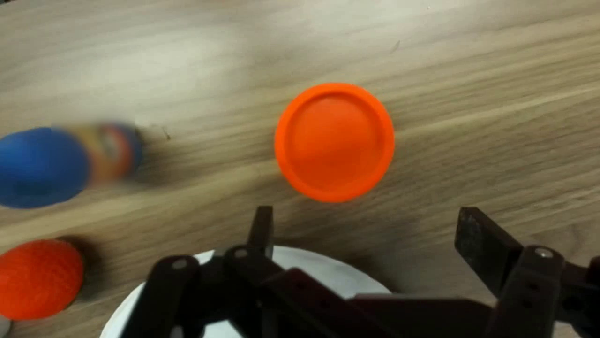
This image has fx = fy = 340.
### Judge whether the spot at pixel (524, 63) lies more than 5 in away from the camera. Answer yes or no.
yes

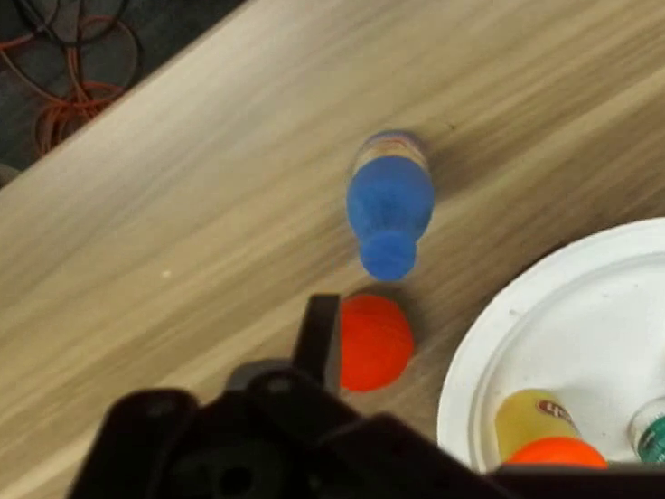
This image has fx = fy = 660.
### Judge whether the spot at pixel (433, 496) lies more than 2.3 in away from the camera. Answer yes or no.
yes

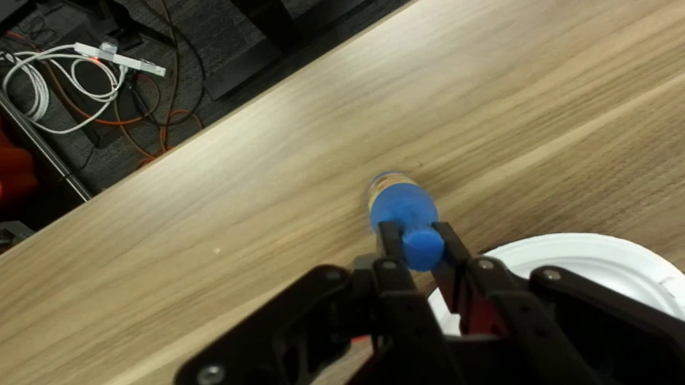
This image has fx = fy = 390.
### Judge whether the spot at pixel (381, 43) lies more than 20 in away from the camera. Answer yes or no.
no

